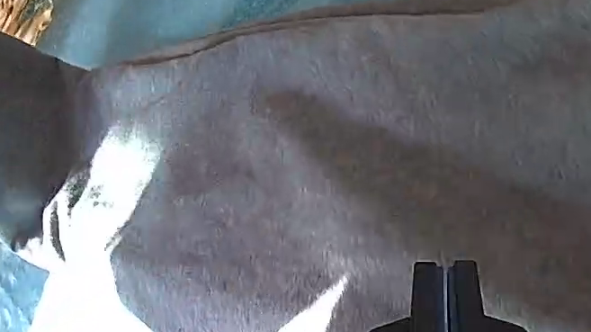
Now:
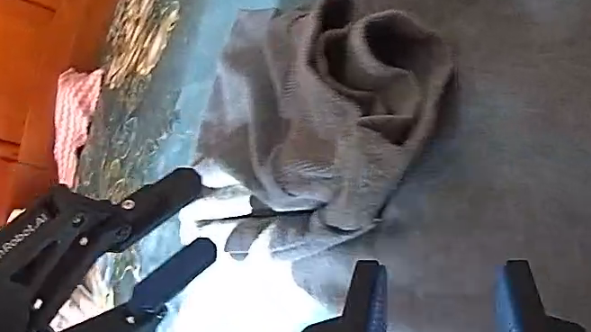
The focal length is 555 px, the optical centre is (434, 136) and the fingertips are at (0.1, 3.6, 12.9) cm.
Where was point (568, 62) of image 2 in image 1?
[402, 179]
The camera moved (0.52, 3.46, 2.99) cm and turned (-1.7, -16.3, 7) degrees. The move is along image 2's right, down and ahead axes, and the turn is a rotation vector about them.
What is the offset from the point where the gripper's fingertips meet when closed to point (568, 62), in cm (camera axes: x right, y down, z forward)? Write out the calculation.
In image 1: (402, 179)
Lens distortion: small
With the camera's turn undone = (402, 179) rotated by (1.7, 16.3, -7) degrees = (566, 157)
Disparity in y = 157 − 62 = 95 px
Pixels from centre = 157 − 136 = 21 px
Depth = (focal length × move down − pixels from centre × move ahead) / disparity = (555 × 3.46 − 21 × 2.99) / 95 = (1920.3 − 62.79) / 95 = 1857.51 / 95 = 19.6 cm
Right of the camera ≈ 4.9 cm
Down from the camera ≈ -2.7 cm
Offset = (right, down, depth) − fingertips = (4.9, -2.7, 19.6) − (0.1, 3.6, 12.9) = (4.8, -6.3, 6.7) cm
Would the fingertips close on that exact spot? no
